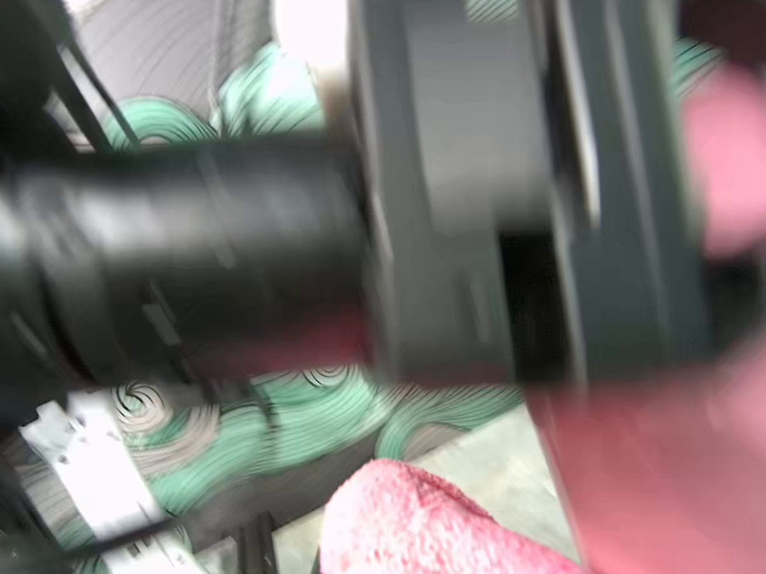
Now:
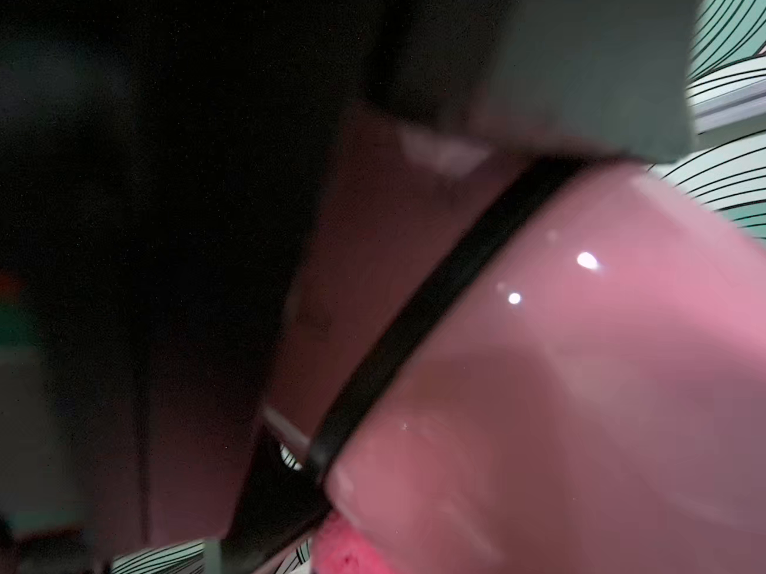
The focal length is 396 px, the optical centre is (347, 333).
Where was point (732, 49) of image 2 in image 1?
out of view
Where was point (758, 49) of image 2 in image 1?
out of view
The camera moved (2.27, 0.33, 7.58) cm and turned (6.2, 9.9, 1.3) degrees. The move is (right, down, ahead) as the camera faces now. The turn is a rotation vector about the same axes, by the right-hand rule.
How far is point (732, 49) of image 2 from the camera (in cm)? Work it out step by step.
Same point in image 1: out of view, so can't triangulate
Depth ≈ 41.8 cm
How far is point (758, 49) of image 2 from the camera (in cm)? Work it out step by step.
Same point in image 1: out of view, so can't triangulate
Depth ≈ 40.4 cm
